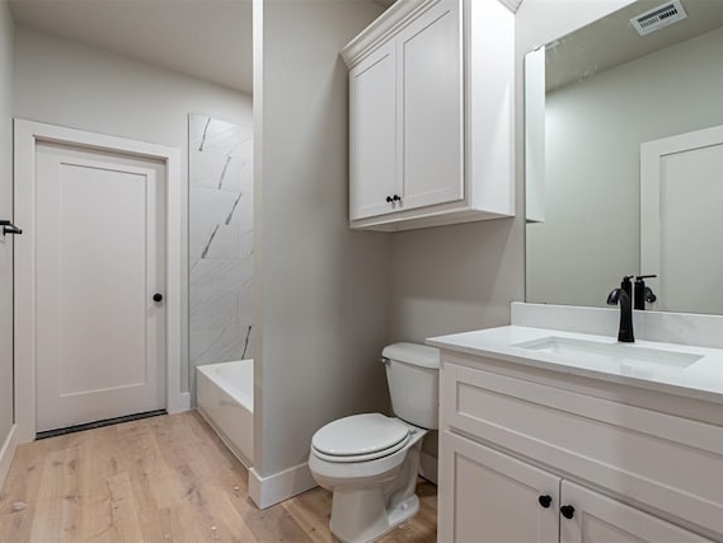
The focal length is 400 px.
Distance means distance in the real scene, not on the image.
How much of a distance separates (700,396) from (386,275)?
167 centimetres

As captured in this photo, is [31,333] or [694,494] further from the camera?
[31,333]

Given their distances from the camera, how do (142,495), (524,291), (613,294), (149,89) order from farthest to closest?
(149,89)
(142,495)
(524,291)
(613,294)

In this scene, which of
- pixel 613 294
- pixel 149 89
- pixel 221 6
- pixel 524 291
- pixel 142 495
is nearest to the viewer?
pixel 613 294

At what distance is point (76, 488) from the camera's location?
201cm

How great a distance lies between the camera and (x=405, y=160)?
1.72 metres

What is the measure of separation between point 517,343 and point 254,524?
1.35 metres

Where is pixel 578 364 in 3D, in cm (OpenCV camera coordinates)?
(53, 23, 96)

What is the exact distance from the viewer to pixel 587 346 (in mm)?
1309

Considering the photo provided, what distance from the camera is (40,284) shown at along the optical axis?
8.75 ft

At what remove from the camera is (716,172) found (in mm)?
1191

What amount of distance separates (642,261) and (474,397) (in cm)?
77

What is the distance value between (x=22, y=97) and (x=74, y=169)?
0.48 m

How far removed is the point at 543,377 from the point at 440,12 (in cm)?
140

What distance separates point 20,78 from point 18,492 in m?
2.39

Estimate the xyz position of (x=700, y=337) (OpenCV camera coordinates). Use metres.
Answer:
(1.04, 0.20, 1.19)

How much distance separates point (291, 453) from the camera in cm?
194

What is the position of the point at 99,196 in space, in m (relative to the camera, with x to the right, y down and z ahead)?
(-1.83, -0.52, 2.85)

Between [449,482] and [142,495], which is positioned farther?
[142,495]

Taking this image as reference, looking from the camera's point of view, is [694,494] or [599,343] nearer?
[694,494]

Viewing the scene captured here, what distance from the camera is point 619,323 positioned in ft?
4.39

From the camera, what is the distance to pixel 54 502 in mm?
1888

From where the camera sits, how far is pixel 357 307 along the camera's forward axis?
2.20 m
